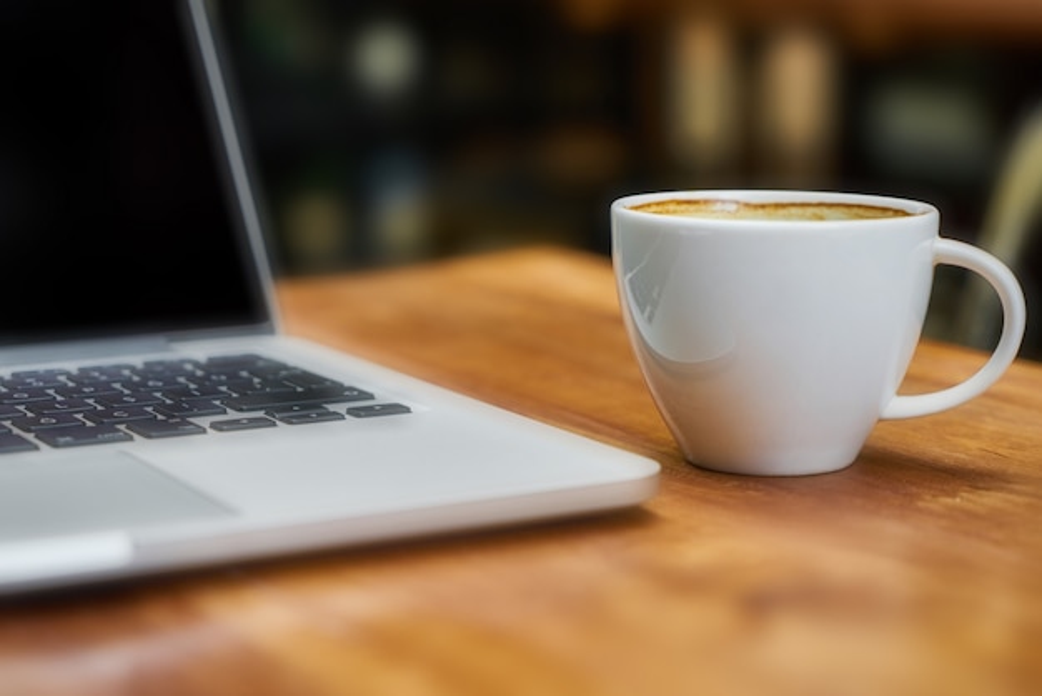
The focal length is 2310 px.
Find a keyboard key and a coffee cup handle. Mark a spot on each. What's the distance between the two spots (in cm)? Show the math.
Keyboard key: pixel (297, 398), depth ~ 65.7 cm
Coffee cup handle: pixel (1004, 340), depth ~ 62.7 cm
Difference across the image ~ 19.6 cm
Depth difference = 65.7 - 62.7 = 3.0 cm
Distance = sqrt(difference across the image**2 + depth difference**2) = sqrt(19.6**2 + 3.0**2) = 19.8 cm
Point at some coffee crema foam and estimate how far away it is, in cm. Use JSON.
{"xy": [769, 208], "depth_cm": 67.1}
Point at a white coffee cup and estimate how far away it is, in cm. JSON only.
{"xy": [788, 320], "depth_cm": 60.5}
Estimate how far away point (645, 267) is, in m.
0.62
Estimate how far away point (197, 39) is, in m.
0.80
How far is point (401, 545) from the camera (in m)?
0.56
